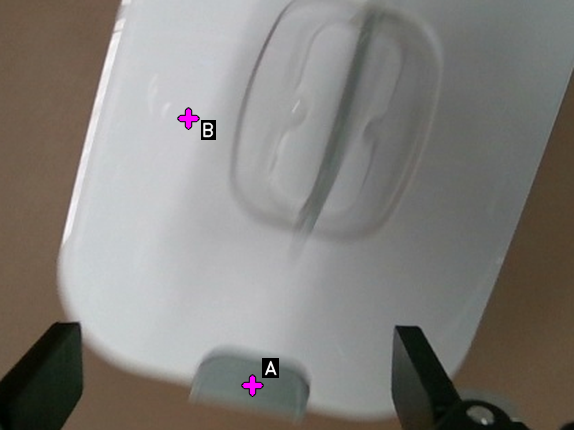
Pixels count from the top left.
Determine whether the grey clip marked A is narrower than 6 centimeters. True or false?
true
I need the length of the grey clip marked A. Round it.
around 6 centimeters
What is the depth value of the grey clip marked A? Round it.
around 29 centimeters
